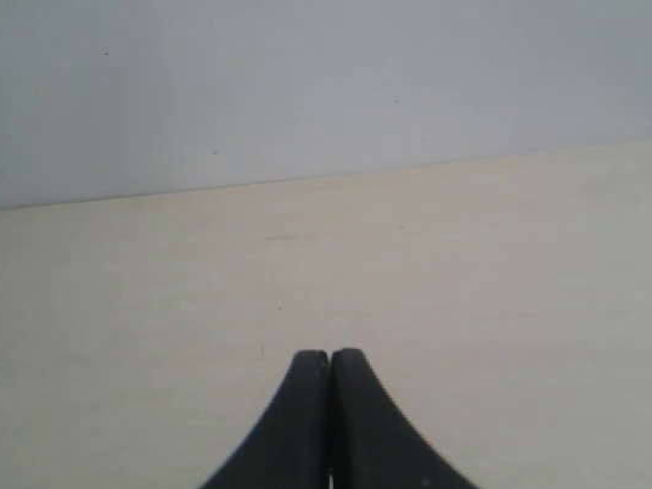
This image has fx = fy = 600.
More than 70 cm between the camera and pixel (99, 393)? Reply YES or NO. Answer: NO
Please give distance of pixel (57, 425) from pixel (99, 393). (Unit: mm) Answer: ~31 mm
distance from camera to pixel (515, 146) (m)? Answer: ~0.682 m
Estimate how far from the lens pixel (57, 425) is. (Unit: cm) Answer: ~37.3 cm
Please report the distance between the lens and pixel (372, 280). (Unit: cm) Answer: ~48.5 cm
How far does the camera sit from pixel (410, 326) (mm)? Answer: ~428 mm
